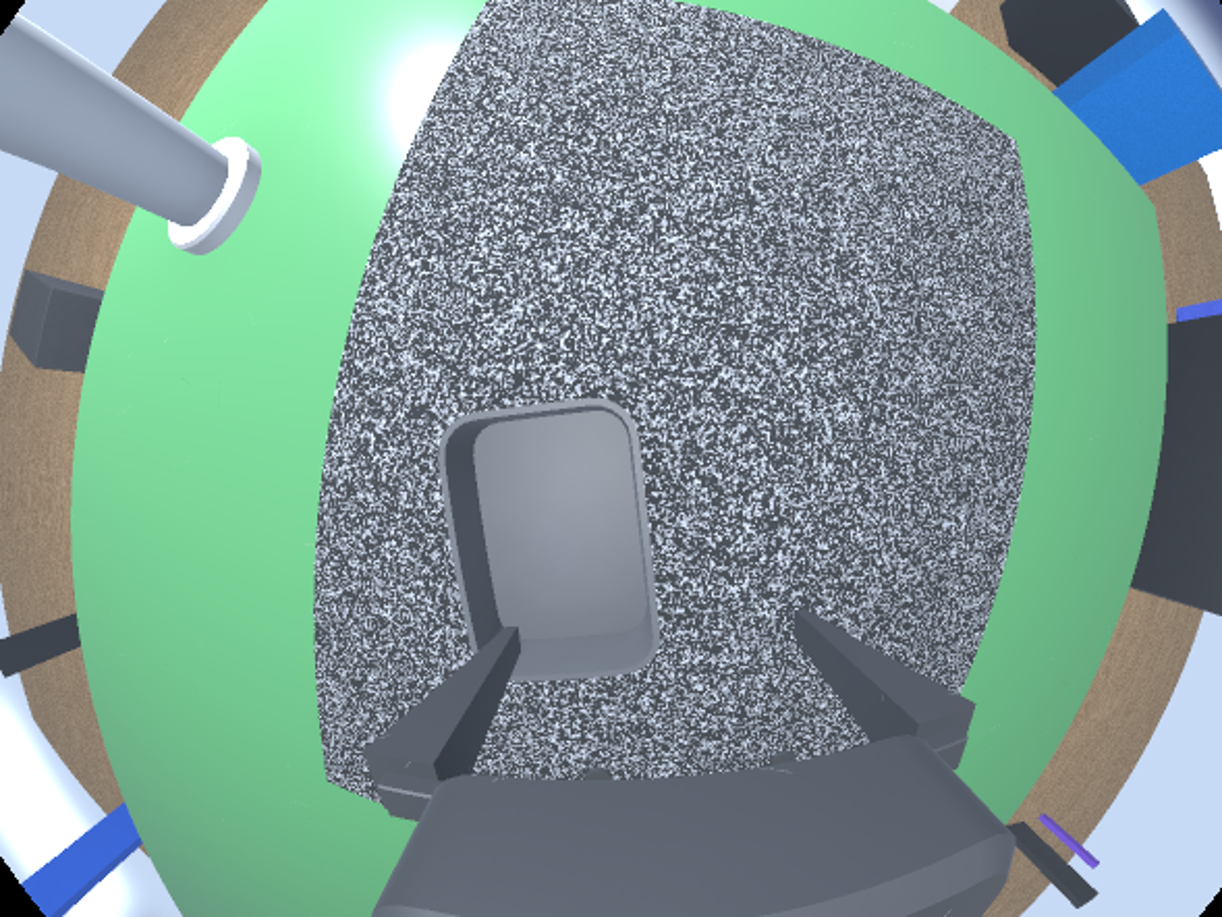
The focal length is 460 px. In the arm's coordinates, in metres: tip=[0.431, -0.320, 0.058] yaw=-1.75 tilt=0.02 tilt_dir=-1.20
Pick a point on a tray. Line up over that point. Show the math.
Tray: at (552, 536)
Spot straight below the gripper: (654, 614)
Error right in the image ~ -0.045 m
Error up in the image ~ 0.026 m
Image right, in the arm's axes = (cos(yaw), sin(yaw)) = (cos(-1.75), sin(-1.75)) = (-0.178, -0.984)
Image up, in the arm's axes = (-sin(yaw), cos(yaw)) = (0.984, -0.178)
Move = error right * image right + error up * image up = -0.045 * (-0.178, -0.984) + 0.026 * (0.984, -0.178) = (0.034, 0.040) m
New position = tip + move = (0.431, -0.320) + (0.034, 0.040) = (0.465, -0.280) m
Length of the move = sqrt(0.034**2 + 0.040**2) = 0.052 m
Lined up before moving (within 0.02 m)? 0.052 >= 0.02, so no
